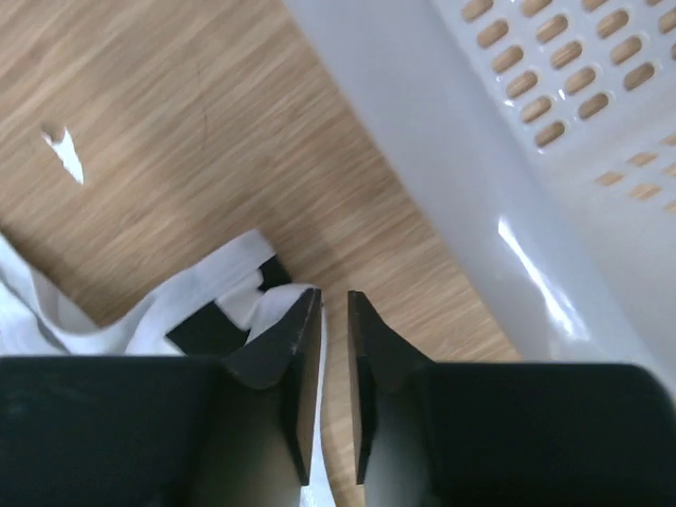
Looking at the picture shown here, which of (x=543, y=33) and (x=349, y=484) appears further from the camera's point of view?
(x=349, y=484)

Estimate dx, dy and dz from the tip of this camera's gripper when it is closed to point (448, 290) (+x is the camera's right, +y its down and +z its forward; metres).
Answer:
(0.045, -0.003, 0.009)

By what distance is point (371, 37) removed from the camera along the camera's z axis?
5.55 inches

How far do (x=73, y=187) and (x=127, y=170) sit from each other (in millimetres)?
24

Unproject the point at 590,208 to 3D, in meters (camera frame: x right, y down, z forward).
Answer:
(0.089, -0.016, 0.145)

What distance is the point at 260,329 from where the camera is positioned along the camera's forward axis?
6.07 inches

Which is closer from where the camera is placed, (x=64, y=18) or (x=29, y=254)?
(x=64, y=18)

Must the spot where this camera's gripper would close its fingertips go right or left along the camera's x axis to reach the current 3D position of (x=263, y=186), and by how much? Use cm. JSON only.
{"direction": "left", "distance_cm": 2.6}

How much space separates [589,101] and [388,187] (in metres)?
0.07

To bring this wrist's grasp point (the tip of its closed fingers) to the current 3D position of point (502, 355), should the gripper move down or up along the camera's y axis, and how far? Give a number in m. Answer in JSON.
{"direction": "down", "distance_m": 0.022}

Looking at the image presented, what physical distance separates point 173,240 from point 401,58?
0.11 m

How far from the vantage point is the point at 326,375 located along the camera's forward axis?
17.1 cm

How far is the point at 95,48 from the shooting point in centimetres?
15.0

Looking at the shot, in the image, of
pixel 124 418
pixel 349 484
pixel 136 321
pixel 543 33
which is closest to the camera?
pixel 124 418

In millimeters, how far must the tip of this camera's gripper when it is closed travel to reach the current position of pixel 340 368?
36

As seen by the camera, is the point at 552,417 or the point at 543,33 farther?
the point at 543,33

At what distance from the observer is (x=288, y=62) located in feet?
0.48

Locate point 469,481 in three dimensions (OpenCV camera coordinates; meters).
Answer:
(0.010, 0.017, 0.031)

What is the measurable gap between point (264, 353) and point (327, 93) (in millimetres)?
98

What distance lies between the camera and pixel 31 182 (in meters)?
0.16

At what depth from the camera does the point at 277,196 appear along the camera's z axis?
156mm

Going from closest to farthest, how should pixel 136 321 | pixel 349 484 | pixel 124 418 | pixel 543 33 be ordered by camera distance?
1. pixel 124 418
2. pixel 543 33
3. pixel 136 321
4. pixel 349 484

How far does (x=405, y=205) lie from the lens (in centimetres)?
15.3

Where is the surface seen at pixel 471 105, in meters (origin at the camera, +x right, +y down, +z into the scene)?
(0.046, -0.051, 0.143)

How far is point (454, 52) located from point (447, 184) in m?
0.04

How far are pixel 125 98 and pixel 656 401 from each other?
0.572 feet

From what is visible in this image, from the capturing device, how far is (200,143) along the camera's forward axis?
15.4 centimetres
